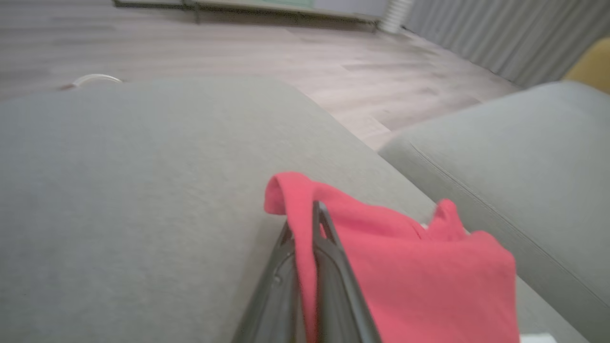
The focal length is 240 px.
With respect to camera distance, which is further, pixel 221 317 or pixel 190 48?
pixel 190 48

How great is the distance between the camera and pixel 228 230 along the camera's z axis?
18.6 centimetres

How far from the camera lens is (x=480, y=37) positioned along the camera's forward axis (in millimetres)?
2757

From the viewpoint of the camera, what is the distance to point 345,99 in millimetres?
1307

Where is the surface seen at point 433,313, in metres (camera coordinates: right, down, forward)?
(0.080, 0.076, 0.144)

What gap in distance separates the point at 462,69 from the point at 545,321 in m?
3.032

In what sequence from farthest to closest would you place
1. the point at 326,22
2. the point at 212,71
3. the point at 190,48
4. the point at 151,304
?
the point at 326,22 > the point at 190,48 > the point at 212,71 > the point at 151,304

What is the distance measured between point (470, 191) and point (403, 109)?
114.5 cm

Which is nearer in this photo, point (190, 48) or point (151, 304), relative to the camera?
point (151, 304)

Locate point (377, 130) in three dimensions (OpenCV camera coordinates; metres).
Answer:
(0.351, -0.293, 1.141)

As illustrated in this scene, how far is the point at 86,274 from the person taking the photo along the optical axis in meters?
0.148

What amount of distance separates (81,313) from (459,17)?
4.087 meters

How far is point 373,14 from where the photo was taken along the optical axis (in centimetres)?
247.8

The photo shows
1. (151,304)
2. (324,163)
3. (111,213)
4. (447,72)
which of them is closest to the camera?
(151,304)

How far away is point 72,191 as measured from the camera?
0.613 feet

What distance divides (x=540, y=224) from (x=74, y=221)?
55.3 centimetres

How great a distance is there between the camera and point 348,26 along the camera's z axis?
2607 mm

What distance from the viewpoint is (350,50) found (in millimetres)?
1984

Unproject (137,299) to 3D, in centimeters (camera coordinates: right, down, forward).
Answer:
(-10.4, 6.7, 14.3)

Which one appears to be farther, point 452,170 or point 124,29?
point 124,29

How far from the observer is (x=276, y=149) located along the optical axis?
273mm

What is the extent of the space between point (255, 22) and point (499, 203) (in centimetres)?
227.7

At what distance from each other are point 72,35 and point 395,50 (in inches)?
99.18
